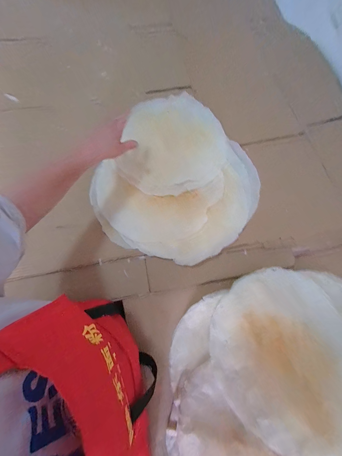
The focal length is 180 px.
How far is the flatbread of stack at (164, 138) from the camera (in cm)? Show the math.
Opposite edges: (115, 160), (227, 159)
True size: about 32.3 cm
Size in pixels = sqrt((227 - 115)^2 + (160 - 159)^2) = 112 px
Depth = focal length * true size / size in pixels = 180 * 32.3 / 112 = 51.9 cm
